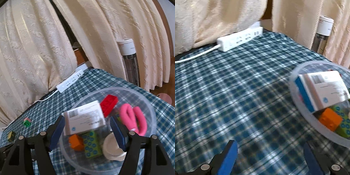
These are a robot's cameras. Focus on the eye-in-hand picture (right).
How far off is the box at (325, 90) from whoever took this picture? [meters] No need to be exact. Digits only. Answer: 0.19
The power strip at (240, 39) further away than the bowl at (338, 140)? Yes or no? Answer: Yes.
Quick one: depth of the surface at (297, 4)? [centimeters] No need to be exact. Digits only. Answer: 45
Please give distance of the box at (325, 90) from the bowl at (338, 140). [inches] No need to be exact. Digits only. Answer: 3
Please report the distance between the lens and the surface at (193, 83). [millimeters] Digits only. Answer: 260
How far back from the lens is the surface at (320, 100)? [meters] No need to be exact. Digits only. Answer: 0.18
